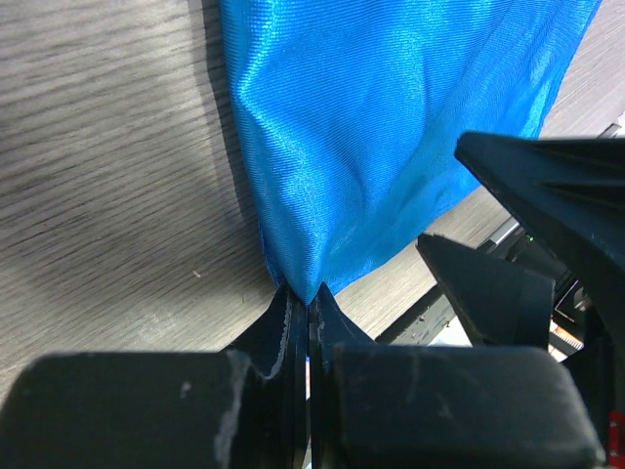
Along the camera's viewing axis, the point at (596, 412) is 14.2 cm out.
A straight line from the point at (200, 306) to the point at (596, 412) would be 14.9 cm long.
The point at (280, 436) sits 6.1 cm from the camera.
